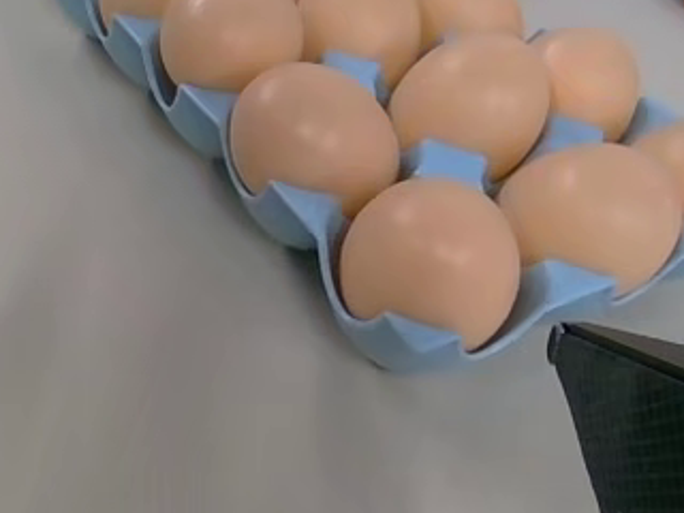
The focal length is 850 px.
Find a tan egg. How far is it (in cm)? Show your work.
Position in the image: (432, 257)
Edge pixels: (348, 232), (518, 281)
Apparent span = √((518 - 348)² + (281 - 232)²) = 177 px
Actual span ≈ 3.9 cm
Distance = focal length · actual span / apparent span = 850 · 3.9 / 177 = 18.7 cm
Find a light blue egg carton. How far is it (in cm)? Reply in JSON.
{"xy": [298, 216], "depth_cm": 20.4}
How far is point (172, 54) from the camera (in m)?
0.24
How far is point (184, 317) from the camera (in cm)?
21.3
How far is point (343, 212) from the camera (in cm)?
20.8
